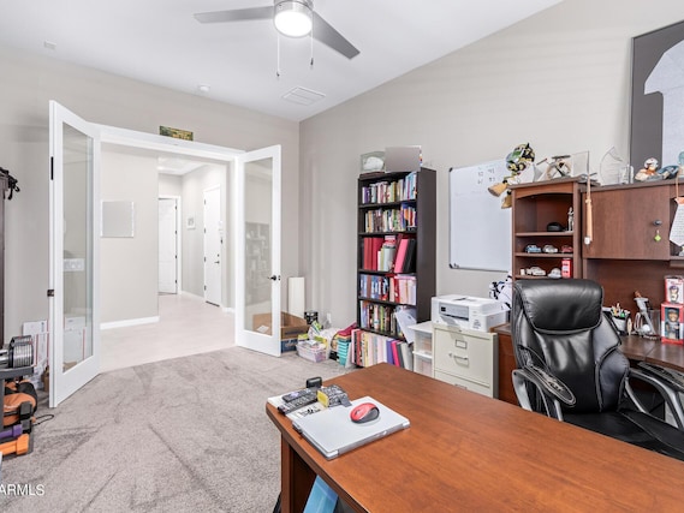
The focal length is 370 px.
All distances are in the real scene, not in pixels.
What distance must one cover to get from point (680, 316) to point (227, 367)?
3616mm

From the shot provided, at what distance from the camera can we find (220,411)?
2762 mm

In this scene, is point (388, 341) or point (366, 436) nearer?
point (366, 436)

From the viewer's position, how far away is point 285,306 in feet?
16.4

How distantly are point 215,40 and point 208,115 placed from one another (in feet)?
4.49

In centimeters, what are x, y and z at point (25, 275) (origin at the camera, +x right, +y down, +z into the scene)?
(-282, 17, 328)

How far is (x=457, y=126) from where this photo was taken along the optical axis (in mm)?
3276

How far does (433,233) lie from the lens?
134 inches

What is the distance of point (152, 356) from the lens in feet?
13.6

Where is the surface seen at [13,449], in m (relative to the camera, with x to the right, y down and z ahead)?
(-1.96, 1.16, 2.20)

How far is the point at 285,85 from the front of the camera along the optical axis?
3989 mm

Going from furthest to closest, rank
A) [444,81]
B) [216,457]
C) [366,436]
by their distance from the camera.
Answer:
[444,81]
[216,457]
[366,436]

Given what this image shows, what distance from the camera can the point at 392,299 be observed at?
3.48m

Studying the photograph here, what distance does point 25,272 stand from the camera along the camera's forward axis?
10.8 ft

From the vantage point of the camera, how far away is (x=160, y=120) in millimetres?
4007

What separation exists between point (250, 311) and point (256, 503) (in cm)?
291

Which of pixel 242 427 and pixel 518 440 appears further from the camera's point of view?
pixel 242 427

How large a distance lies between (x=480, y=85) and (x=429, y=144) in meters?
0.65

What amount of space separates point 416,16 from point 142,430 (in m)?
3.57

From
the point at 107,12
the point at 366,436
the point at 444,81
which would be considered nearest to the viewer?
the point at 366,436

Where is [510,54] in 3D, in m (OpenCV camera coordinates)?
(1.34, -1.61, 2.89)

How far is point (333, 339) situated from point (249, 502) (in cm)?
230

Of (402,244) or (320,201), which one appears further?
(320,201)
